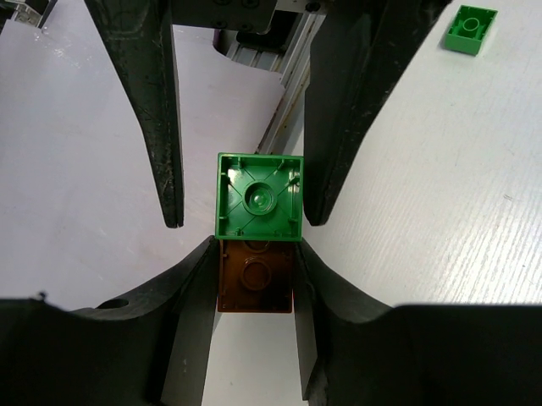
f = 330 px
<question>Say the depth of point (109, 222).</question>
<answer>43.6cm.</answer>
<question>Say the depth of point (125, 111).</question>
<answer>46.7cm.</answer>
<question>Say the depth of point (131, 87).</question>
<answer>8.5cm.</answer>
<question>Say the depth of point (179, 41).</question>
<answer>45.5cm.</answer>
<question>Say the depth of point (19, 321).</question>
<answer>3.3cm.</answer>
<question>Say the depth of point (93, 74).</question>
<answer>51.1cm.</answer>
